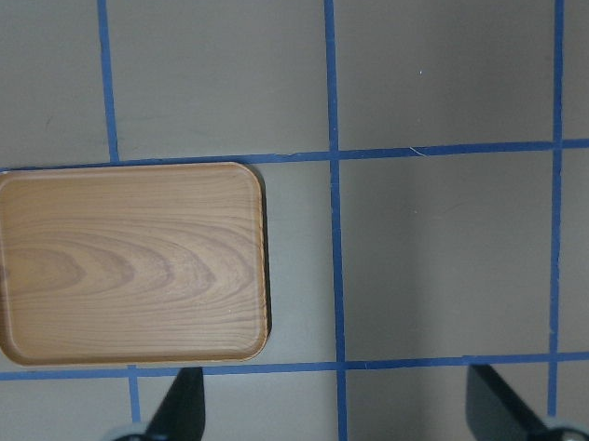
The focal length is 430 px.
Prompt: camera to the spot at pixel (468, 77) distance pls
Tell me briefly.
Response: Roughly 46.4cm from the viewpoint.

Prompt: What depth does the camera see the spot at pixel (402, 180) at? Answer in a sentence.
Response: It's roughly 47.7cm from the lens.

Prompt: Distance from the spot at pixel (51, 23) to the spot at pixel (402, 180)? Tell me briefly.
Response: Around 41.9cm, point to point.

Prompt: Can you estimate how far the spot at pixel (88, 361) is from the spot at pixel (468, 77)? Answer in a sentence.
Response: I'd say 53.5cm.

Prompt: What is the depth value of the spot at pixel (88, 361)? Tell me briefly.
Response: Estimated at 50.5cm.

Prompt: How much distance separates the camera from the spot at pixel (362, 118)? Tell me briefly.
Response: Close to 47.2cm.

Prompt: Compute the depth of the spot at pixel (325, 220) in camera coordinates. Tell me briefly.
Response: Maybe 48.3cm.

Prompt: Camera-to-spot at pixel (569, 330) range? Tell me briefly.
Response: 48.7cm, roughly.

